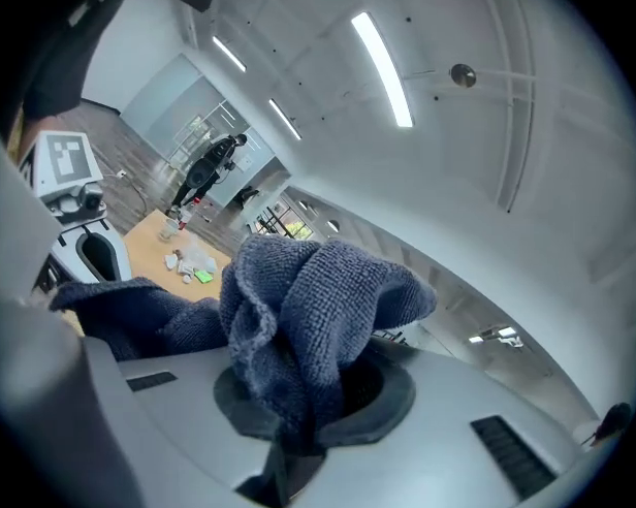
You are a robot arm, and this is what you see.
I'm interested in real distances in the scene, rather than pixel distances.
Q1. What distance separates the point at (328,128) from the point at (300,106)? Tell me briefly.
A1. About 3.6 feet.

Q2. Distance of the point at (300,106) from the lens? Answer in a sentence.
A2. The point at (300,106) sits about 11.1 feet away.

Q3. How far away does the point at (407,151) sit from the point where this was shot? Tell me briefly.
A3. Roughly 7.6 feet from the viewpoint.

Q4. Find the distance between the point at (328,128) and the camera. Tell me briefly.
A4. 11.4 feet, roughly.

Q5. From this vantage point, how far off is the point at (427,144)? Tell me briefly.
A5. Roughly 6.1 feet from the viewpoint.

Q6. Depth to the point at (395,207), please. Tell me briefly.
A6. Roughly 7.9 feet from the viewpoint.

